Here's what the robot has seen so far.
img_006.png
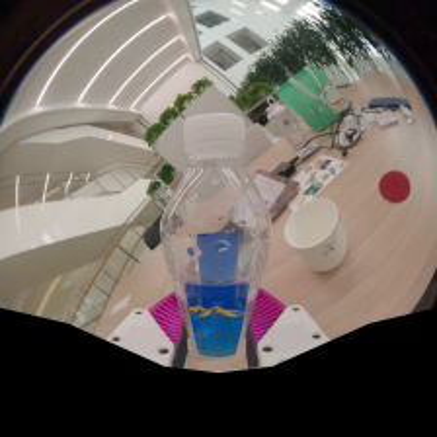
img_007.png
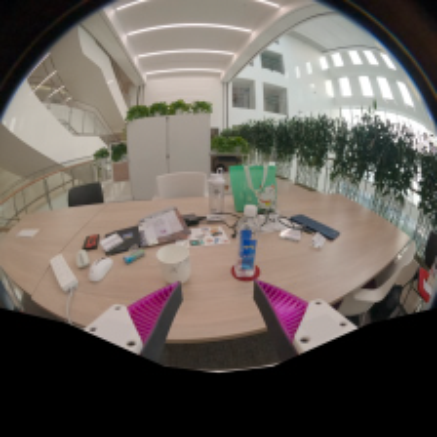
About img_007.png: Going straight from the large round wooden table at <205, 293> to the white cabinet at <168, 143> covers 290 cm.
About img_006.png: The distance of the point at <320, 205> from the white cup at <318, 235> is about 5 cm.
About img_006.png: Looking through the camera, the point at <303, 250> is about 19 cm away.
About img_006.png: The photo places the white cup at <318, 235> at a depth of 24 cm.
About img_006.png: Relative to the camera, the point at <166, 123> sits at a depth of 264 cm.
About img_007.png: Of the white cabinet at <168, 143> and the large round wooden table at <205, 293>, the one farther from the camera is the white cabinet.
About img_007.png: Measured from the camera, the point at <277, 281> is 46 cm away.
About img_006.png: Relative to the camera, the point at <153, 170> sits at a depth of 655 cm.
